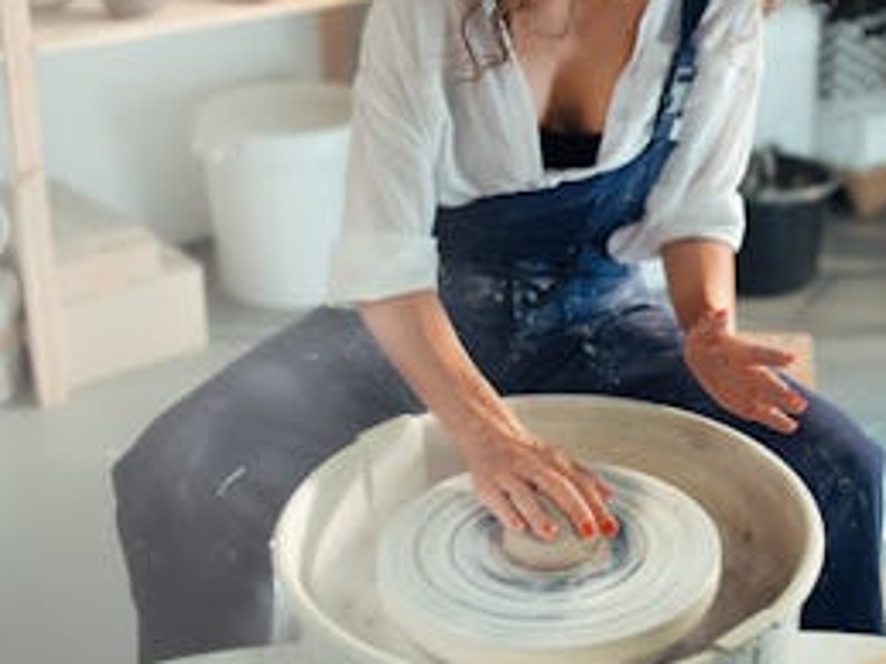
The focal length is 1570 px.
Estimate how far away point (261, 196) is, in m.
2.738
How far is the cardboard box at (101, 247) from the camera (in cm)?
257.2
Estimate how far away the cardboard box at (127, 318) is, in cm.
258.4
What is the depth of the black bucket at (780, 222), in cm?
291.4
